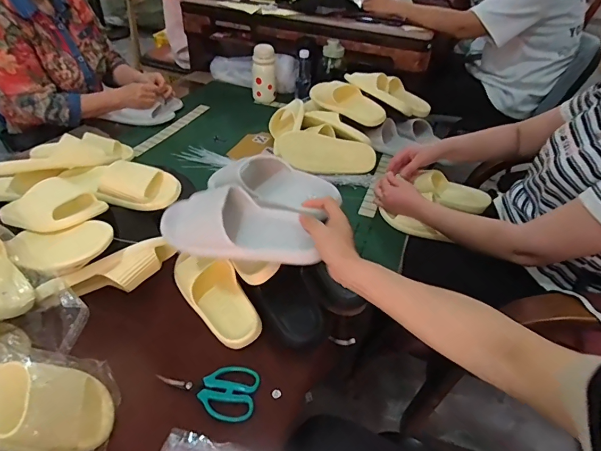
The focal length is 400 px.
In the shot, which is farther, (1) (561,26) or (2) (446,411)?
(1) (561,26)

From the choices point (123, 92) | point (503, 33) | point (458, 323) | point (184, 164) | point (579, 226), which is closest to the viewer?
point (458, 323)

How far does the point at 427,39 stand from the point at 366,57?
218 millimetres

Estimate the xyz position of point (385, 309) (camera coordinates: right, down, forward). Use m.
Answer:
(0.106, 0.105, 0.498)

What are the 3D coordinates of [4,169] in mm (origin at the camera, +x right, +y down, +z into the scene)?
(-626, -119, 849)

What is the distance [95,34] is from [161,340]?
1.23m

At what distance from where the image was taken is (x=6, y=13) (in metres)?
1.15

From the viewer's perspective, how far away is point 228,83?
167.1 centimetres

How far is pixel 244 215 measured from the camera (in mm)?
636

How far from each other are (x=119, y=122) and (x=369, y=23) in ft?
3.08

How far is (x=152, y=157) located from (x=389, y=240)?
73.0 cm

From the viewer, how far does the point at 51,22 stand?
4.162 feet

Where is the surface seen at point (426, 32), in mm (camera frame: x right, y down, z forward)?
(433, -661, 1375)

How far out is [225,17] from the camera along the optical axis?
1.59 metres

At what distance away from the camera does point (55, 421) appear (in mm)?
504

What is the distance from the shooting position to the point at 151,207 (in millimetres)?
787

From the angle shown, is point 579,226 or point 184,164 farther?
point 184,164

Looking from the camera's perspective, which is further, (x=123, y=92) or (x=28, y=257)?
(x=123, y=92)

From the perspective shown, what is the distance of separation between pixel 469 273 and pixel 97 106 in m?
1.17

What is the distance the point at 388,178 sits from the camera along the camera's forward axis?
0.95 m

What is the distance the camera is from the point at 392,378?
46.97 inches

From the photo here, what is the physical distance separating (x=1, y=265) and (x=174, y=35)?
169.5 centimetres

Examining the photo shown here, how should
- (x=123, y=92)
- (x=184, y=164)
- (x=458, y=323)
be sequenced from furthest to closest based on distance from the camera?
(x=123, y=92) → (x=184, y=164) → (x=458, y=323)
